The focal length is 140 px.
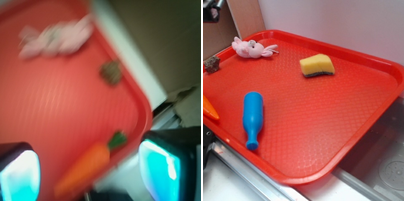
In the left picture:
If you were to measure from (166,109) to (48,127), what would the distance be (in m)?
0.194

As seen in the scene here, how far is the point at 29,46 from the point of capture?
0.210m

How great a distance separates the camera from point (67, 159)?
20.1cm

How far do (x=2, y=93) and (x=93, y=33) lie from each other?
0.173 m

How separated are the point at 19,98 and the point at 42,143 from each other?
7.6 centimetres

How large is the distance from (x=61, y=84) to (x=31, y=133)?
3.43 inches

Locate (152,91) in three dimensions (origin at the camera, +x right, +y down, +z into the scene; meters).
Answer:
(0.093, -0.017, 0.250)

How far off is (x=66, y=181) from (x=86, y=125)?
8.5cm

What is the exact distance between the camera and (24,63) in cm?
20.8

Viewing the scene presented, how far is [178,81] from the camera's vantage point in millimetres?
227

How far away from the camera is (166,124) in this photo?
228 millimetres

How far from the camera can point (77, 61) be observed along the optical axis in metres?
0.225

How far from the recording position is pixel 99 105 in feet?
0.732

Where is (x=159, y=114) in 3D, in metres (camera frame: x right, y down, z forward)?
(0.099, 0.024, 0.236)

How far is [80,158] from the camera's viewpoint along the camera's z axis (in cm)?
20.4

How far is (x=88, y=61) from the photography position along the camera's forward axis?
0.228m

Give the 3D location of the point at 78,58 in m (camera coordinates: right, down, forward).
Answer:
(-0.037, -0.069, 0.226)

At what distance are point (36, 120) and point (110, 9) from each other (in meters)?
0.236
